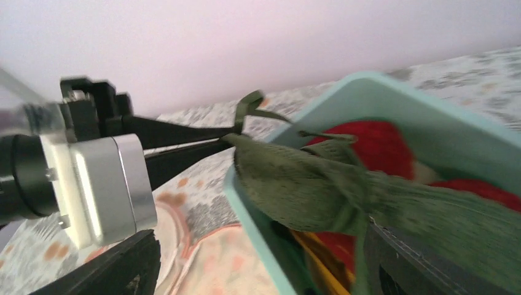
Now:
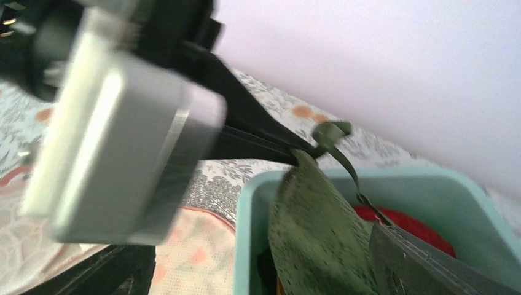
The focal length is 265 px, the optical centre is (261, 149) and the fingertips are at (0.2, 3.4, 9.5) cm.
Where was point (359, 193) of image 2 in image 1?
[300, 131]
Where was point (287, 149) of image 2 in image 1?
[219, 139]
